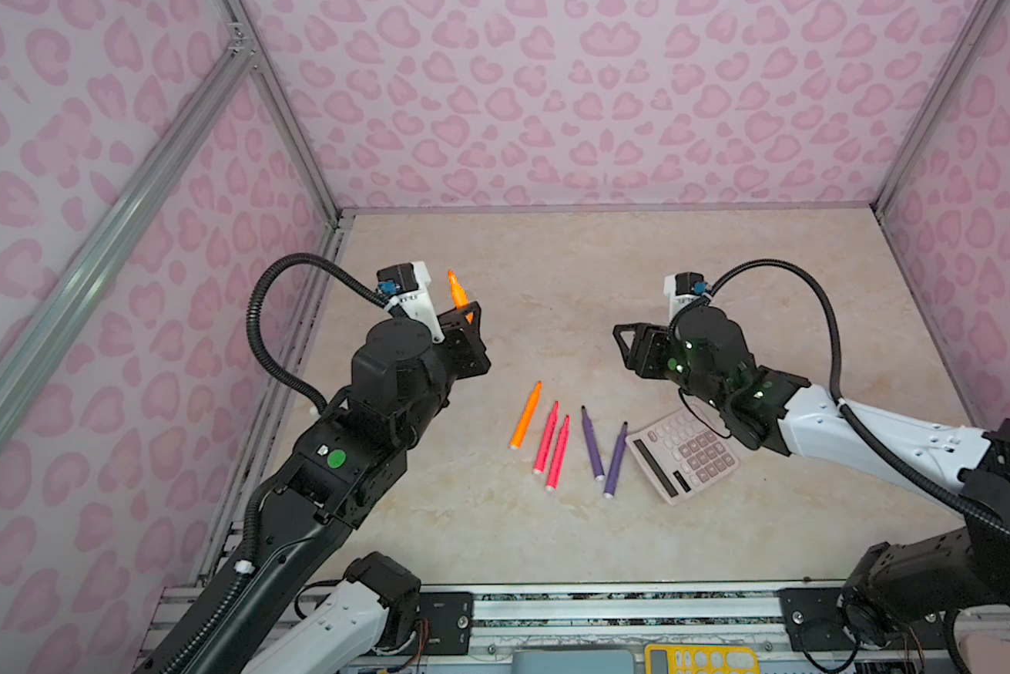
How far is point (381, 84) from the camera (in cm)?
104.1
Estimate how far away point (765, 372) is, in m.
0.675
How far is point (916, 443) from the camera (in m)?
0.496
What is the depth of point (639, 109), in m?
1.087
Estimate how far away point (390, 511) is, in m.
0.846
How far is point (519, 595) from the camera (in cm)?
78.3
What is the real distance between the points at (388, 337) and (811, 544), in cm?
67.9
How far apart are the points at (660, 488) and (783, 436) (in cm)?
27.9
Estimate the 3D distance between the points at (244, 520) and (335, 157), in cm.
84.8
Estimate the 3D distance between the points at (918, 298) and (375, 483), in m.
1.073
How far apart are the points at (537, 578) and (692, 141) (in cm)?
80.7
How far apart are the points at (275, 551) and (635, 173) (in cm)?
92.9
